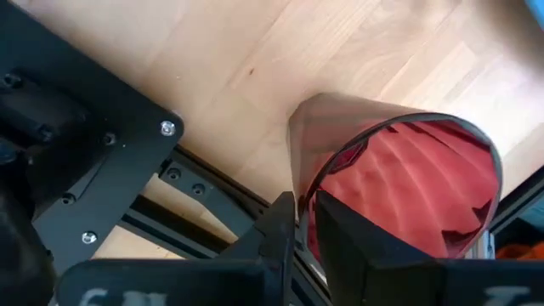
Q1. Is pixel (98, 209) less than 5 inches out from the lens?
[A] Yes
[B] No
A1. B

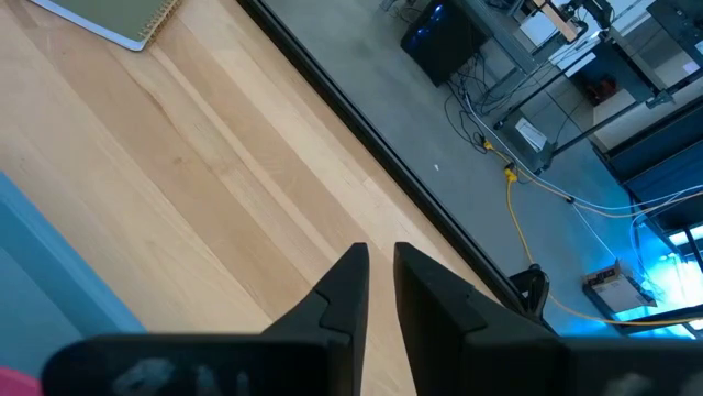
Q2. Is pixel (390, 33) less than 200 inches out from the lens?
[A] No
[B] Yes
A2. B

